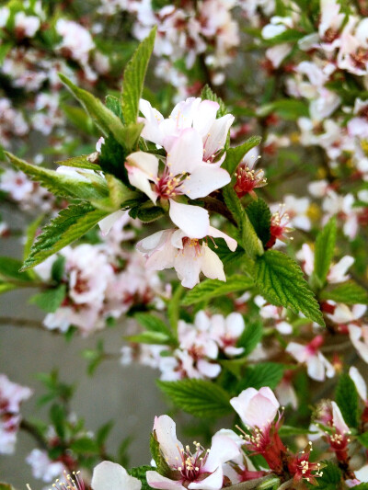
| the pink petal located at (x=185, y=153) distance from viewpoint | 14 cm. |
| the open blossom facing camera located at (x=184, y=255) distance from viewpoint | 15 cm. |
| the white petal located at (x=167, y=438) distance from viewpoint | 15 cm. |
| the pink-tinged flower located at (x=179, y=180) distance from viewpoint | 14 cm. |
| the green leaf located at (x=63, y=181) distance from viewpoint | 14 cm. |
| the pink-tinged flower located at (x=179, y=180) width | 2 cm. |
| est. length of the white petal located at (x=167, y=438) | 1 cm. |
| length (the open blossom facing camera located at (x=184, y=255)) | 2 cm. |
